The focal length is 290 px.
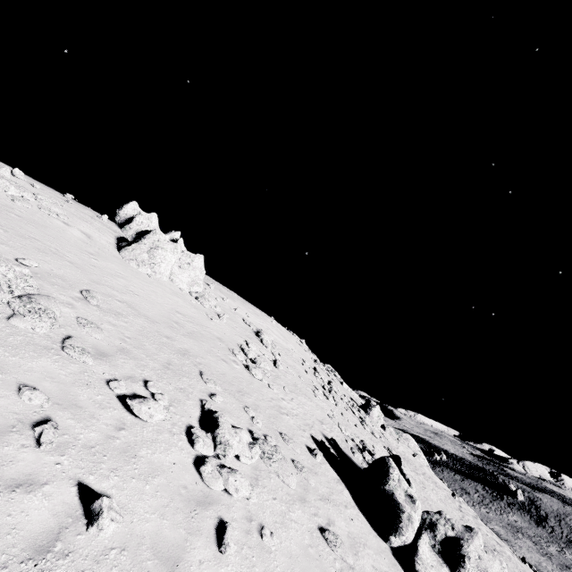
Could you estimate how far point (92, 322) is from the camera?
10414mm

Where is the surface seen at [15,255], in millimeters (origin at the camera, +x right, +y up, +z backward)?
(-10214, 1165, -10805)

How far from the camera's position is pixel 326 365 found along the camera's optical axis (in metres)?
55.7

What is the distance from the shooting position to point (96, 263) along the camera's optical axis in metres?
15.1

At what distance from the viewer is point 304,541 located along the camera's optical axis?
27.5 feet

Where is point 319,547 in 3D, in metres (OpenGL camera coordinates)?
(1.01, -7.85, -8.59)

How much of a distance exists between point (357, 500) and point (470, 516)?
2488 cm

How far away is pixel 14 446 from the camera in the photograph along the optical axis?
5406 millimetres

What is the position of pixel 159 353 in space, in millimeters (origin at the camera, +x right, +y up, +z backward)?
(-5206, -2778, -11773)

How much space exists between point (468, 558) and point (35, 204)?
26987 millimetres

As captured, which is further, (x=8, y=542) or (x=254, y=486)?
(x=254, y=486)

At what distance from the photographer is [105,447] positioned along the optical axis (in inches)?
261

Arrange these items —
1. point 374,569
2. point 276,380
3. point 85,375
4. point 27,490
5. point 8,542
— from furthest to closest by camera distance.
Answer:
point 276,380 > point 374,569 > point 85,375 > point 27,490 > point 8,542

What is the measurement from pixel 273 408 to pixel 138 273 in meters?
11.5

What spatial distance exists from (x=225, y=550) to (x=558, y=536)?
112674mm

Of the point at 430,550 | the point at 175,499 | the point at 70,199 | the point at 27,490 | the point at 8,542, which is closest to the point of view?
the point at 8,542

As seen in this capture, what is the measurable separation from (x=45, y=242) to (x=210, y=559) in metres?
14.3

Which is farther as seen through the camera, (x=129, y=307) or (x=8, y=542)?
(x=129, y=307)

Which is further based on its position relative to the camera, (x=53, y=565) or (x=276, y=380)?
(x=276, y=380)

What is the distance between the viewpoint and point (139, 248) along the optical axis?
1892cm

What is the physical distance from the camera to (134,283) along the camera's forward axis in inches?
634

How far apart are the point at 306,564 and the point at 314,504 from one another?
102 inches

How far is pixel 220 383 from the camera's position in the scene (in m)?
13.2
